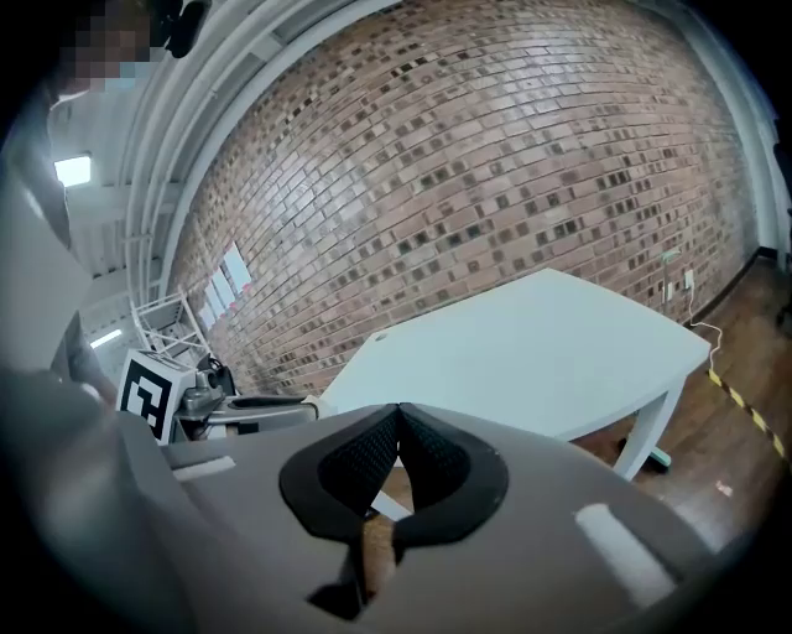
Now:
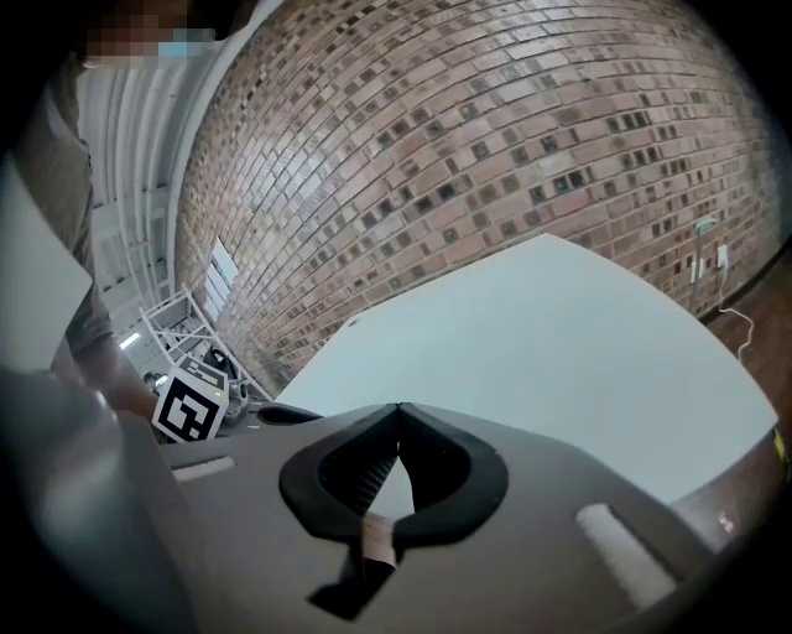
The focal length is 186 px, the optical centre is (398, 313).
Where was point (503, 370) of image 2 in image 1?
[548, 351]
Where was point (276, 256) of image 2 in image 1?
[301, 270]
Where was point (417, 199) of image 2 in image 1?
[449, 235]
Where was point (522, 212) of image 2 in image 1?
[530, 251]
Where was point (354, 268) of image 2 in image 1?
[383, 288]
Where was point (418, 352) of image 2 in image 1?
[473, 351]
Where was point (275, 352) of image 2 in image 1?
[275, 367]
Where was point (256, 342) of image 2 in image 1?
[255, 355]
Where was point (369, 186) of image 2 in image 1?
[409, 218]
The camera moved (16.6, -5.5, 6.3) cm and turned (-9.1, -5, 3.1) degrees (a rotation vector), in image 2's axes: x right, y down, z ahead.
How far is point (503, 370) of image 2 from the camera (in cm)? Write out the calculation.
Same point in image 1: (548, 351)
Lens distortion: too large to triangulate
Estimated depth ≈ 18.8 cm
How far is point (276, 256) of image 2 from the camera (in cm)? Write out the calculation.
Same point in image 1: (301, 270)
Lens distortion: too large to triangulate
Estimated depth ≈ 79.8 cm
